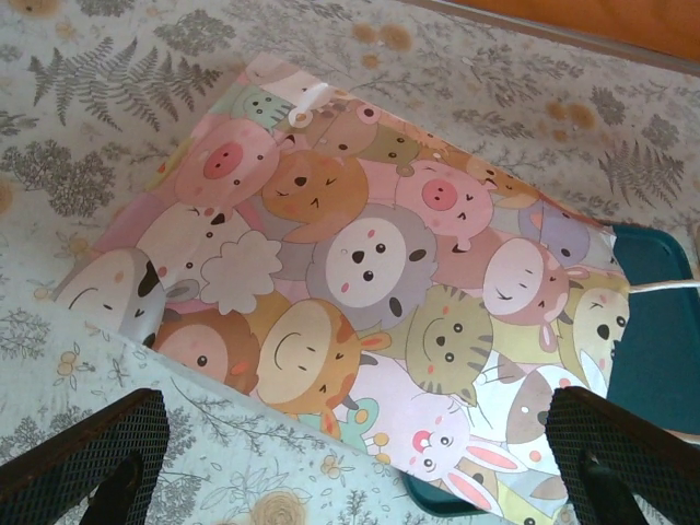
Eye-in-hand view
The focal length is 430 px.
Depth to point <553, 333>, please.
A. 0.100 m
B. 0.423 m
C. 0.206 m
C. 0.206 m
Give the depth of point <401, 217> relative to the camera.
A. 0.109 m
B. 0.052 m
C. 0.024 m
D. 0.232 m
D. 0.232 m
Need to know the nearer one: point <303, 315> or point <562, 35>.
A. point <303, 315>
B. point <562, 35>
A. point <303, 315>
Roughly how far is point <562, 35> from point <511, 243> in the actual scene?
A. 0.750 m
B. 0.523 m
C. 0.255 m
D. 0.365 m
B. 0.523 m
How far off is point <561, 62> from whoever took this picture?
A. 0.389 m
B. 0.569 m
B. 0.569 m
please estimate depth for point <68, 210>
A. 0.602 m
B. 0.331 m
B. 0.331 m
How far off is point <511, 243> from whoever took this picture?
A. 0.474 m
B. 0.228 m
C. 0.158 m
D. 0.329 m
B. 0.228 m
